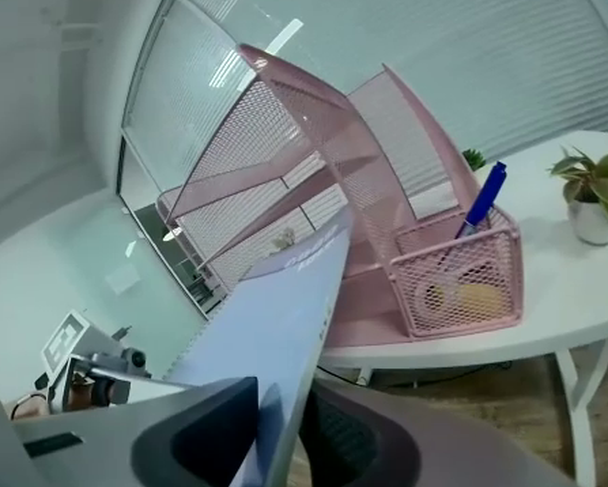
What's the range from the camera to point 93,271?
That's 1.285 m.
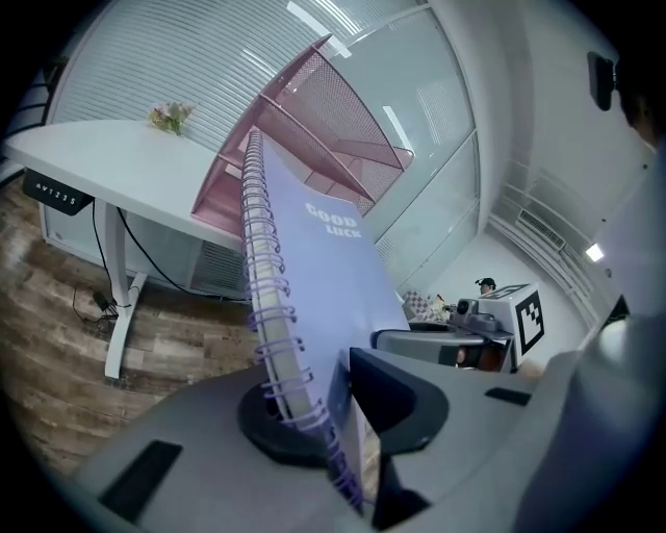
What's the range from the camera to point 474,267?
That's 2.163 m.
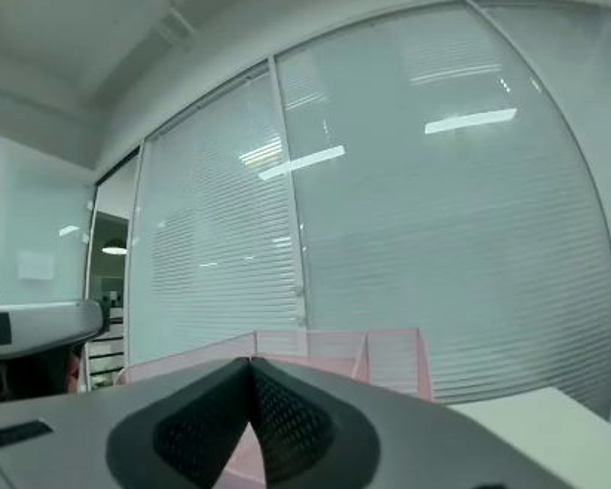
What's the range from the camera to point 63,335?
That's 0.076 m.
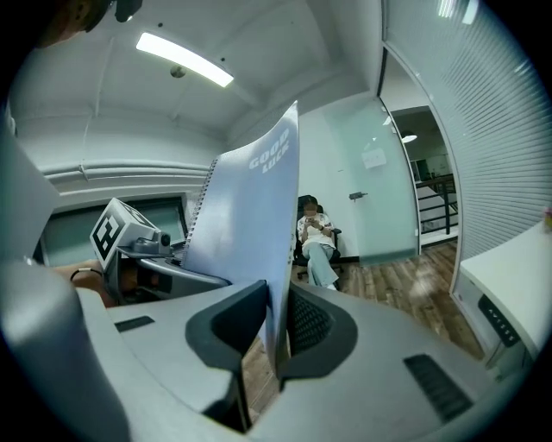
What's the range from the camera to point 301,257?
That's 1.448 m.
